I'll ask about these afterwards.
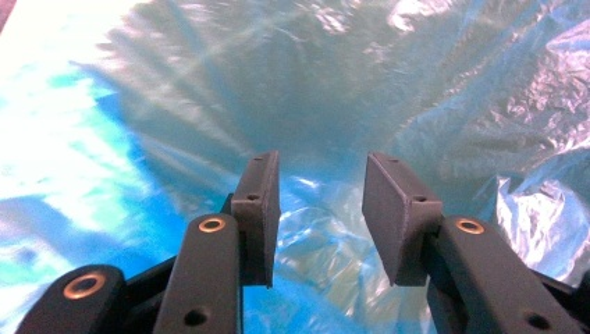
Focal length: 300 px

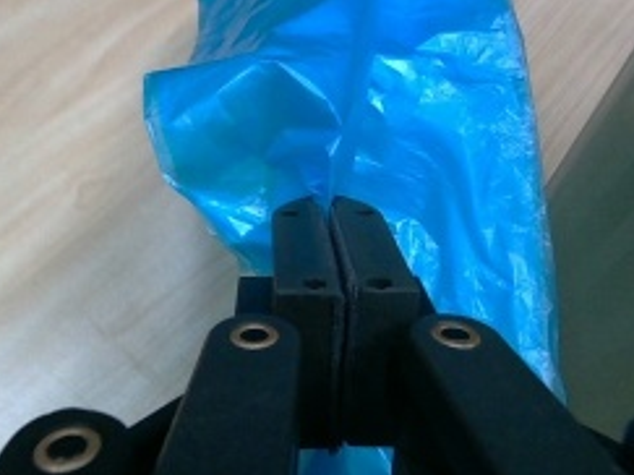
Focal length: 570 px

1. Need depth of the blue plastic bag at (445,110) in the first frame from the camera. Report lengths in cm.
Maybe 26.2 centimeters.
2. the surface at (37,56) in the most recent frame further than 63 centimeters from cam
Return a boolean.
false
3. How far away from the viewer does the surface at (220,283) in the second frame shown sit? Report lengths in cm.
Roughly 23.5 centimeters.
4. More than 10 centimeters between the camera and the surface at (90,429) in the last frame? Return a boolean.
false
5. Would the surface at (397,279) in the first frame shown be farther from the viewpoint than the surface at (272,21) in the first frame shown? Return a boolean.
false
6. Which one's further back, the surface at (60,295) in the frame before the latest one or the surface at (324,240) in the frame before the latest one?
That's the surface at (324,240) in the frame before the latest one.
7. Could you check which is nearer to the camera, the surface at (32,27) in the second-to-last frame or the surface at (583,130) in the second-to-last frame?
It's the surface at (583,130) in the second-to-last frame.
